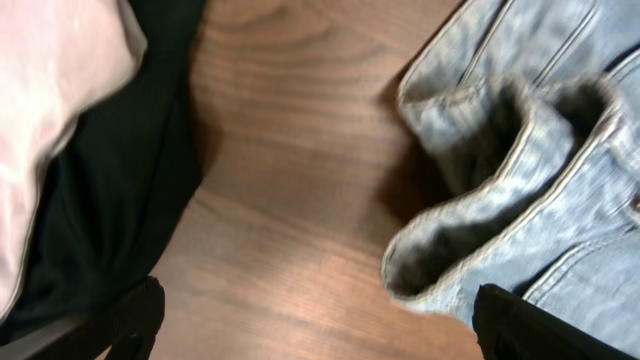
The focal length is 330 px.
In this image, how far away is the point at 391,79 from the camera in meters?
0.198

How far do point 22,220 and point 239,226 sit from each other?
0.385 feet

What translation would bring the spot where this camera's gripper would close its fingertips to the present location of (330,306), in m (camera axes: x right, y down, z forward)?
(0.008, 0.058, 0.141)

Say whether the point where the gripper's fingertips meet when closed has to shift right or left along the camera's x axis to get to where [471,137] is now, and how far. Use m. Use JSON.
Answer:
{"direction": "right", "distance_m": 0.082}

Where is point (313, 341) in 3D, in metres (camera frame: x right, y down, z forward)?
(-0.006, 0.121, 0.244)

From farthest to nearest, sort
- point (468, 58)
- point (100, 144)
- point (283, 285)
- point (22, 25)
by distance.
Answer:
1. point (283, 285)
2. point (468, 58)
3. point (100, 144)
4. point (22, 25)

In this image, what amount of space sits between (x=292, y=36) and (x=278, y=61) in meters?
0.016

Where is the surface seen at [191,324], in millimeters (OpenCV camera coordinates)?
(-95, 105, 236)

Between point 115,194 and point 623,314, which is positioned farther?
point 623,314

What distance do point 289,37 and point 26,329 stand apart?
24.9 centimetres

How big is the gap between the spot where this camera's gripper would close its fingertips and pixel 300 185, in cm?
12.3

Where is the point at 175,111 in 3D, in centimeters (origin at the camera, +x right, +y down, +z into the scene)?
(-8.0, -3.8, 17.7)

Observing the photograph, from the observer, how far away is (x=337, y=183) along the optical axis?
214mm

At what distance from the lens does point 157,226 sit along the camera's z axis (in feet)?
0.647

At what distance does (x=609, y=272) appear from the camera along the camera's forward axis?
23.1 centimetres

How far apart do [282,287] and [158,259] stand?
86mm

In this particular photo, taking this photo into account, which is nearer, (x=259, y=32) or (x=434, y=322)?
(x=259, y=32)

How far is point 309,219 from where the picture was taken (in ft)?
0.720

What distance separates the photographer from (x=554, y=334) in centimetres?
6.5

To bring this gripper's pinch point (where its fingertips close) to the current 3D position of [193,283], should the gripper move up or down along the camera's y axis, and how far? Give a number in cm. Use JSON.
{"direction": "down", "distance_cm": 3.9}

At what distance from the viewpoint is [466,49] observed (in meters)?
0.195

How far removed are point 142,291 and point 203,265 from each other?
0.147 metres

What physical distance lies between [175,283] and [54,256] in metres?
0.072

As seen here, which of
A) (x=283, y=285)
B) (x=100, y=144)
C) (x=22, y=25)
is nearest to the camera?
(x=22, y=25)

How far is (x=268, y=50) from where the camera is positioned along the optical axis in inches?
7.55

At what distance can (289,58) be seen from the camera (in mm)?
193
